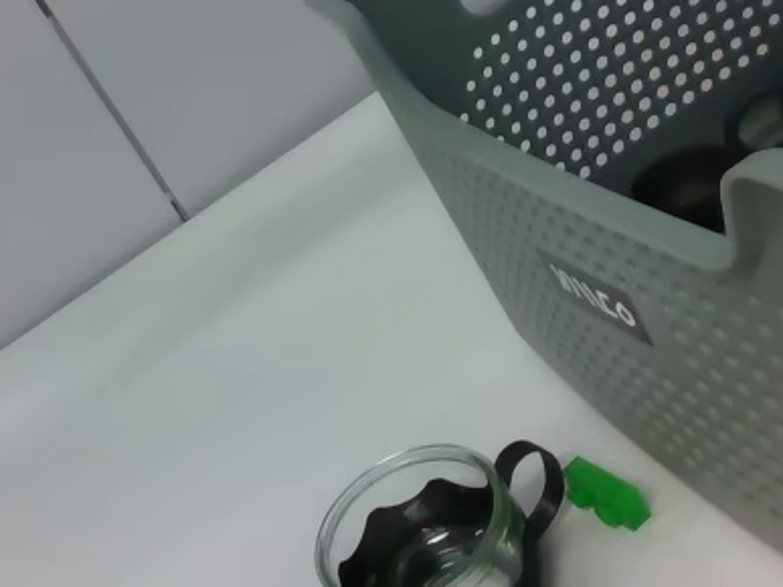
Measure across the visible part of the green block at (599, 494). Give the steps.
Actual size ≈ 3.3 cm
Endpoints: (566, 476), (646, 519)
Apparent size = √((646 - 566)² + (519 - 476)²) = 91 px
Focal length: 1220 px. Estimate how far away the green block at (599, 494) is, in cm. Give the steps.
Distance = focal length · actual size / apparent size = 1220 · 3.3 / 91 = 44.2 cm
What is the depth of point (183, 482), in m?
0.61
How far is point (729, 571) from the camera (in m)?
0.41
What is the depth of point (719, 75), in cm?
57.7
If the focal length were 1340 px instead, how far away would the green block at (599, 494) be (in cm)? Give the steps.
Distance = focal length · actual size / apparent size = 1340 · 3.3 / 91 = 48.6 cm
